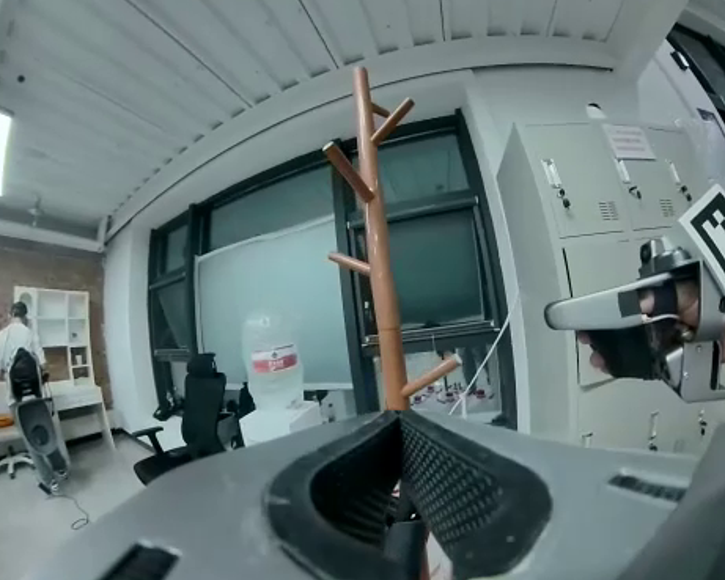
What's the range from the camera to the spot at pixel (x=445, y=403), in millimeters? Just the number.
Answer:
1637
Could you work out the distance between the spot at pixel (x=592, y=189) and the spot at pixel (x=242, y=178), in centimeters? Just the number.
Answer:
249
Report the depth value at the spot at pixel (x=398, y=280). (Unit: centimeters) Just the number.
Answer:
161
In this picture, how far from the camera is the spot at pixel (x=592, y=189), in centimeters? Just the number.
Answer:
53
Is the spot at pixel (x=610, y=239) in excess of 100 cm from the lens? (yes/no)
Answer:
No
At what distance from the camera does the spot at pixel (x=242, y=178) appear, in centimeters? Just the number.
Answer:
203
